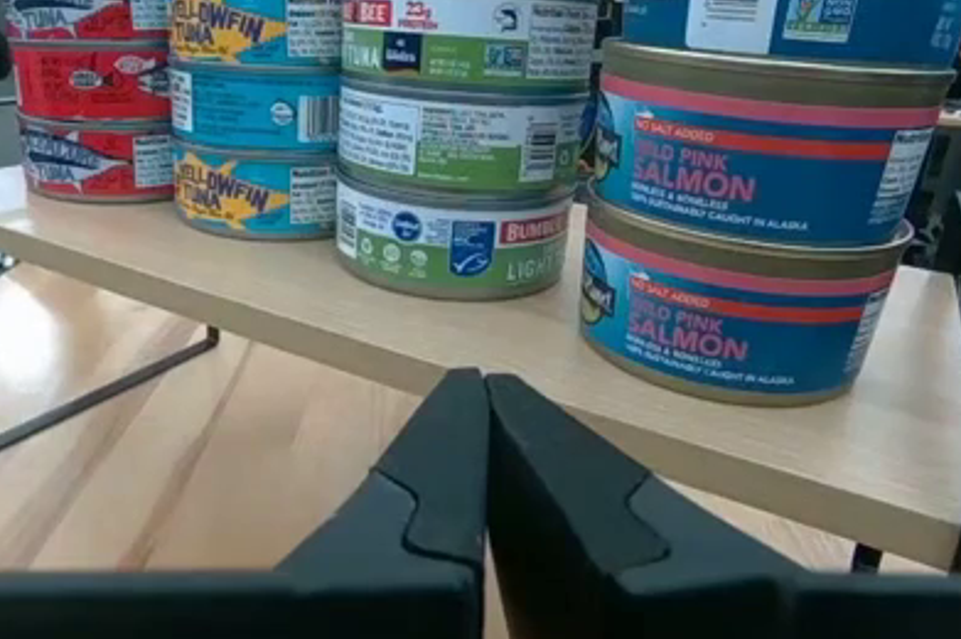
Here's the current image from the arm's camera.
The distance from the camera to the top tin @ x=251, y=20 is 10.8 in.
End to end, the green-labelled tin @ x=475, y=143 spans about 3.0 in.
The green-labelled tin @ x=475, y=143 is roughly 1.1 in across.
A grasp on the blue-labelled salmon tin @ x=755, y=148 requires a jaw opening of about 1.6 in.
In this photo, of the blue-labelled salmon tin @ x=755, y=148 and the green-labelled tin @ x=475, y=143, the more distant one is the green-labelled tin.
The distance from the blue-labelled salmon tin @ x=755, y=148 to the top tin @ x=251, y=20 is 6.9 in.
